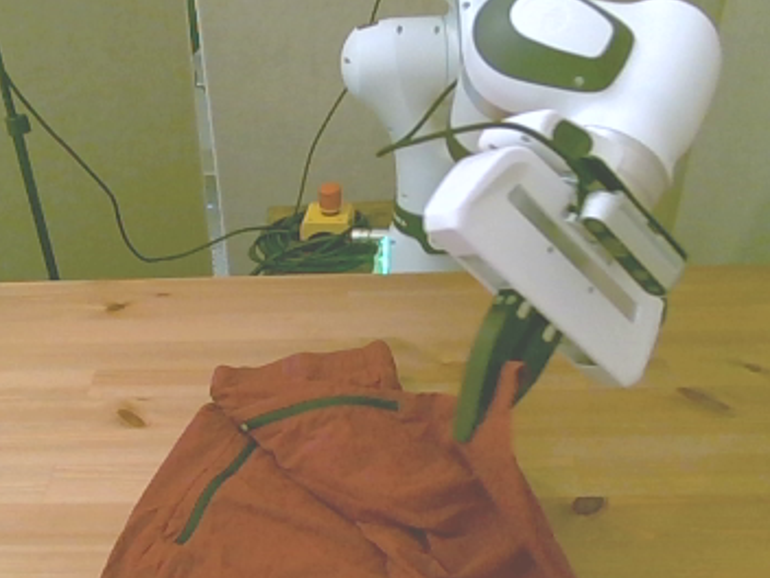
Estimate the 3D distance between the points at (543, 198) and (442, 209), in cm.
7.1
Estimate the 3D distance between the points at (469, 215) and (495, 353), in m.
0.09
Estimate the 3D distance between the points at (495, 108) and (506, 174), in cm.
10.0
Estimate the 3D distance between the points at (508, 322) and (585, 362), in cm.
9.1
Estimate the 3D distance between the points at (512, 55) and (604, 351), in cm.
21.3
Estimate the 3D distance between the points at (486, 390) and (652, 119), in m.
0.22
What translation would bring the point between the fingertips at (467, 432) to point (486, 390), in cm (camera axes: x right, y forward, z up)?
1.1, -0.8, 2.8
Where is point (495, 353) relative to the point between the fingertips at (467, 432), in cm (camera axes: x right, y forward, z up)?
1.8, -0.5, 5.2
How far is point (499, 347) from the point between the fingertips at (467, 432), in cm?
6.0
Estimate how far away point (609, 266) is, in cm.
59.7
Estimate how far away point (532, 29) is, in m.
0.59
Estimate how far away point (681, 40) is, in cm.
59.6
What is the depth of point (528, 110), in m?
0.61
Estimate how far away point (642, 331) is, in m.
0.61
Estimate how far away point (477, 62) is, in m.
0.61
